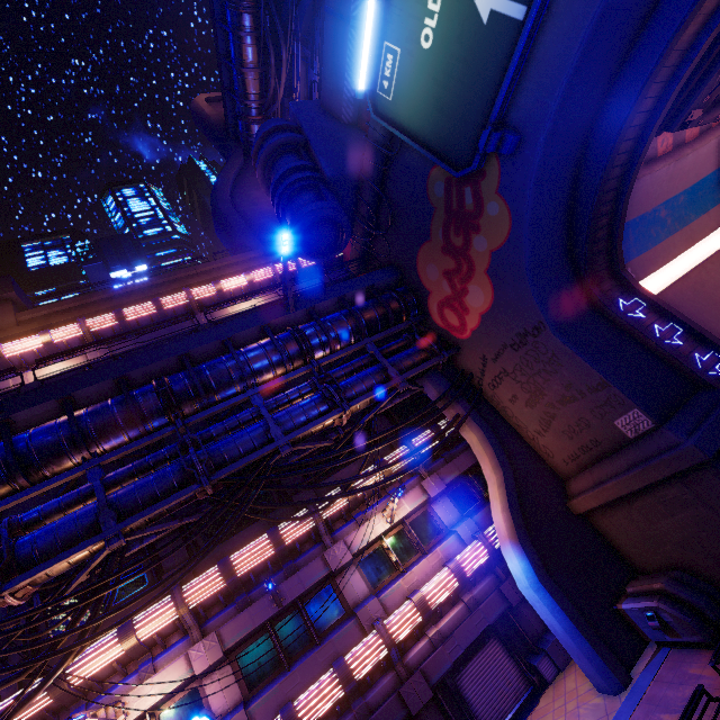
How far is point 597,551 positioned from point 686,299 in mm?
10520

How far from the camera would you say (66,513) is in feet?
35.2

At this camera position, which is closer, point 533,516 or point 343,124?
point 533,516

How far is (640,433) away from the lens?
10508mm

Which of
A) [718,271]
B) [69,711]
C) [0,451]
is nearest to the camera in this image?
[0,451]

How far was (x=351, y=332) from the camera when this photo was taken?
48.5ft

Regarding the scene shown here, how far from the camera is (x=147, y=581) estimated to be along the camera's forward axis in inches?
507

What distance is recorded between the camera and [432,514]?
15688 mm

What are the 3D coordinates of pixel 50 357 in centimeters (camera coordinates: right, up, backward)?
(-1006, 9, -1169)

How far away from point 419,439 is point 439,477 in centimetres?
188

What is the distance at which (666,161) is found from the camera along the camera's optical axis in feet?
46.5

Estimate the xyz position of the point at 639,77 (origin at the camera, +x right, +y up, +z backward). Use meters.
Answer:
(7.38, 7.47, -9.50)

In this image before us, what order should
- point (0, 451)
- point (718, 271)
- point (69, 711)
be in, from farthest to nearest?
point (718, 271), point (69, 711), point (0, 451)

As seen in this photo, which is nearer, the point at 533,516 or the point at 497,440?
the point at 533,516

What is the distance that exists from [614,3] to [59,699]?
74.2 ft

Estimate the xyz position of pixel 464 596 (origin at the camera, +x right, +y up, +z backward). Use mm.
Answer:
(3990, -9081, -13805)

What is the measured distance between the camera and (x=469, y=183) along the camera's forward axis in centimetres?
1197

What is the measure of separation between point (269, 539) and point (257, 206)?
28.2m

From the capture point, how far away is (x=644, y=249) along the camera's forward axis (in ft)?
49.1

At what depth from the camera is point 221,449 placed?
1159 centimetres

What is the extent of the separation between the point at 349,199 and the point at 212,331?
28.3ft

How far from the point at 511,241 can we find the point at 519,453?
794 centimetres
